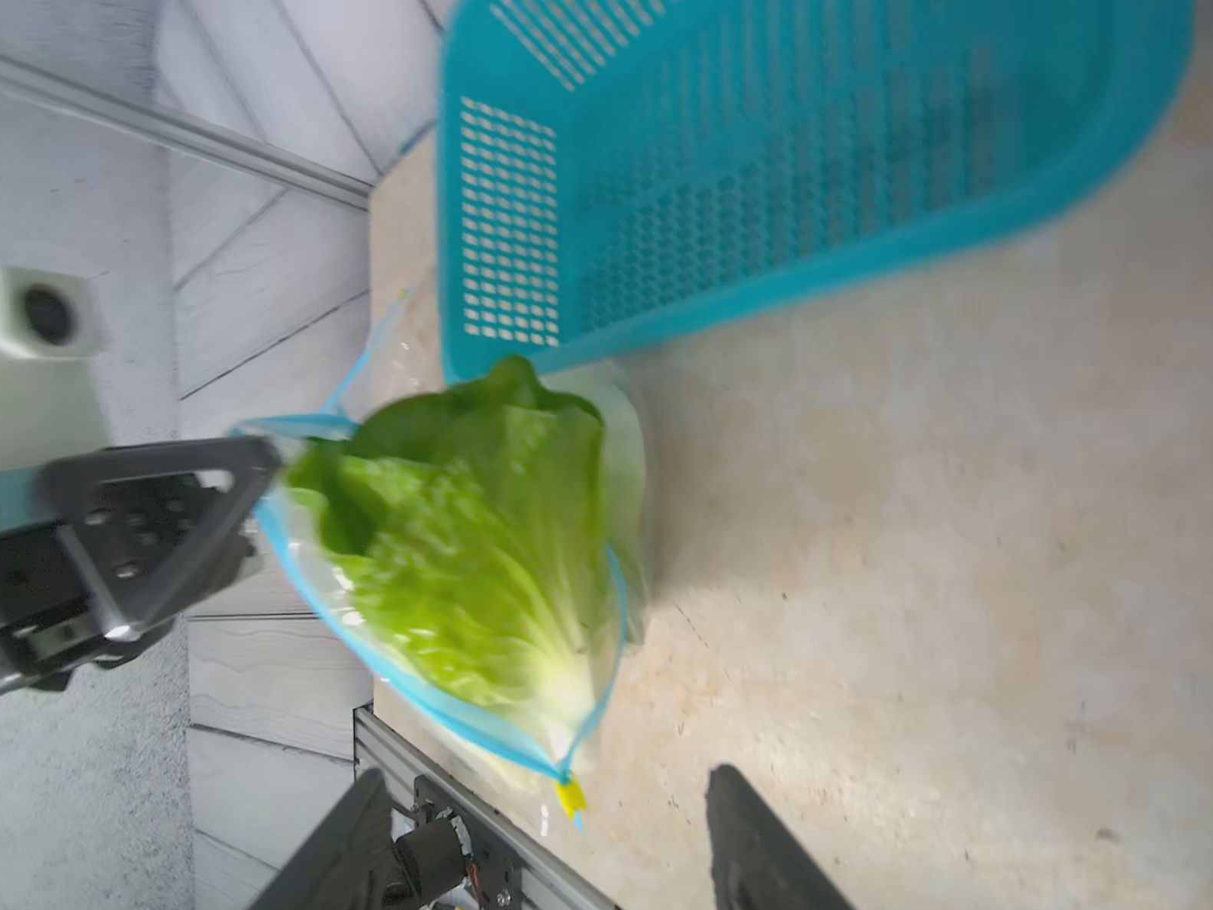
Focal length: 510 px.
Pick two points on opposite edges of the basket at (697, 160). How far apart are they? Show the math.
Real size ≈ 34.8 cm
Edges: (439, 190), (1091, 190)
Size in the image = 1091 - 439 = 652 px
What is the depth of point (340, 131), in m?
0.618
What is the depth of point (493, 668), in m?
0.178
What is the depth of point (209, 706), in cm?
64.6
